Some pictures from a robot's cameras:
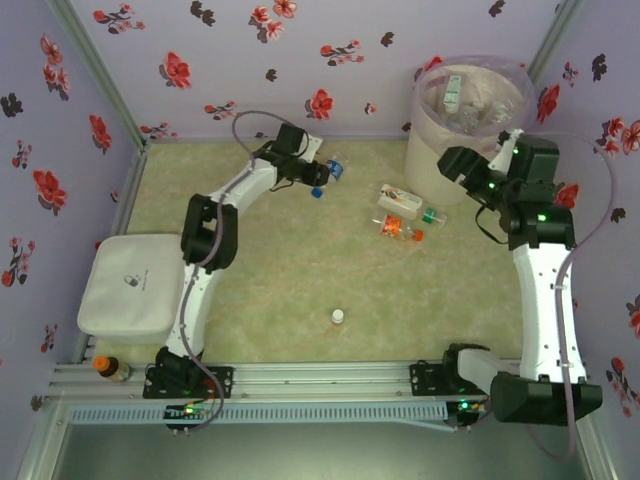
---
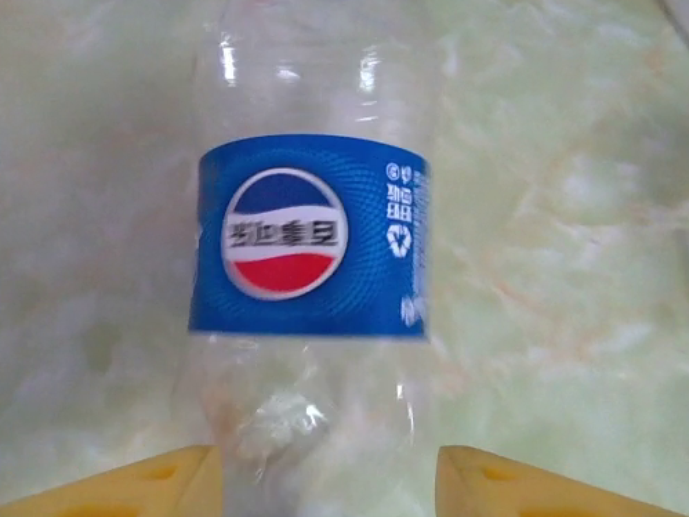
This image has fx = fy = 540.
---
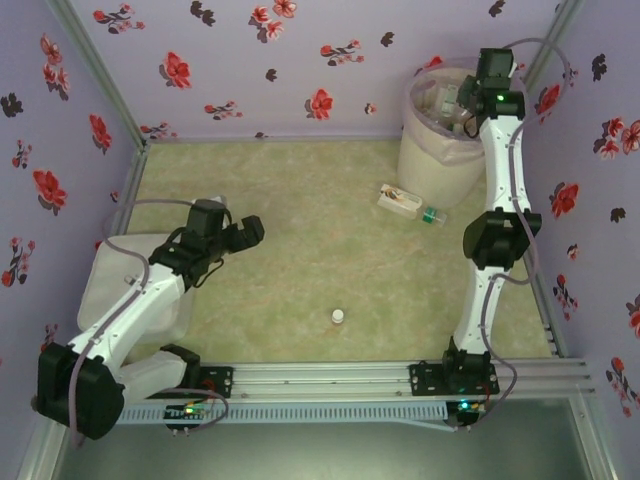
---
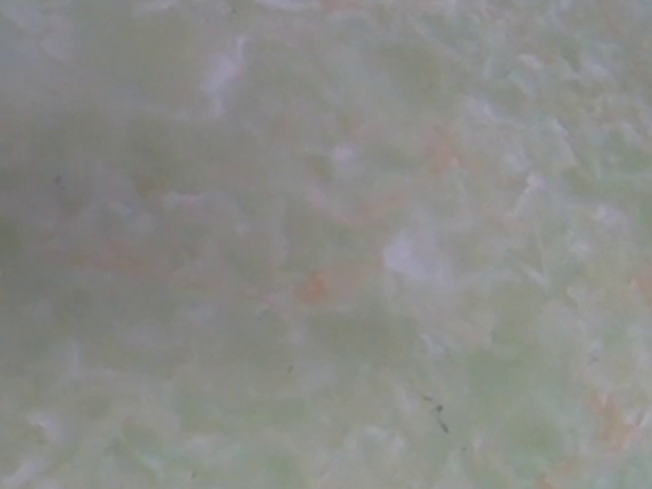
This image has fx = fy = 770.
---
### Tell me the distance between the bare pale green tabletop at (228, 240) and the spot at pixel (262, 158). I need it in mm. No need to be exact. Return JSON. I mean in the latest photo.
{"value_mm": 38}

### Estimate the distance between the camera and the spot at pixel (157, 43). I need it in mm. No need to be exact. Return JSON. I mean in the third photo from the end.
{"value_mm": 176}

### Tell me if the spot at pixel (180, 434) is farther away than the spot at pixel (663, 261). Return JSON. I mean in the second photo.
{"value": false}

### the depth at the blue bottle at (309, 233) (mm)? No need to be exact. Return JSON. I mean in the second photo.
{"value_mm": 110}

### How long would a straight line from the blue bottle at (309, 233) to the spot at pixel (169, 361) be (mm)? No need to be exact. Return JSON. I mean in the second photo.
{"value_mm": 68}

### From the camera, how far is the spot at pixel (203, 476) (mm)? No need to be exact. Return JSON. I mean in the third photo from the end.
{"value_mm": 80}

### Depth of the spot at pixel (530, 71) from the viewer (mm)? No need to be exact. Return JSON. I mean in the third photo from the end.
{"value_mm": 222}

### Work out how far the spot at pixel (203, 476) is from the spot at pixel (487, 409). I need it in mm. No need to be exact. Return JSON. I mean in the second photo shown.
{"value_mm": 118}

